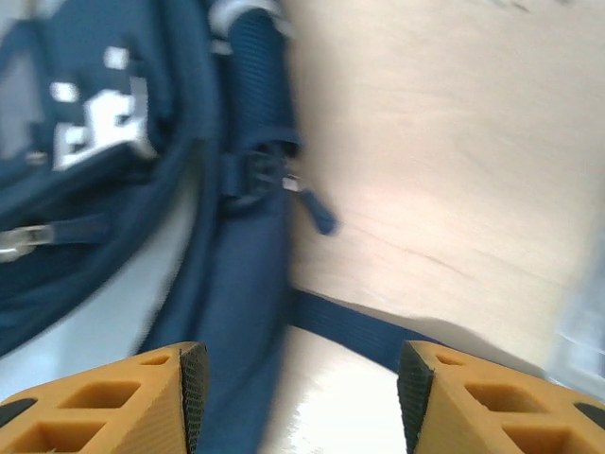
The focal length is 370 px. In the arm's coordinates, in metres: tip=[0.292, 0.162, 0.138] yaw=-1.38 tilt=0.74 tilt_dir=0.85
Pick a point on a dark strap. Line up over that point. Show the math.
Dark strap: pixel (359, 331)
Spot straight below the gripper: (417, 312)
Error right in the image: about -0.034 m
Error up in the image: about -0.013 m
Image right, in the arm's axes = (cos(yaw), sin(yaw)) = (cos(-1.38), sin(-1.38)) = (0.190, -0.982)
Image up, in the arm's axes = (-sin(yaw), cos(yaw)) = (0.982, 0.190)
Move = error right * image right + error up * image up = -0.034 * (0.190, -0.982) + (-0.013) * (0.982, 0.190) = (-0.019, 0.031) m
Target = tip + move = (0.292, 0.162) + (-0.019, 0.031) = (0.273, 0.193) m
Distance to move = sqrt((-0.019)^2 + 0.031^2) = 0.036 m
Lined up to begin with (within 0.02 m)? 0.036 >= 0.02, so no
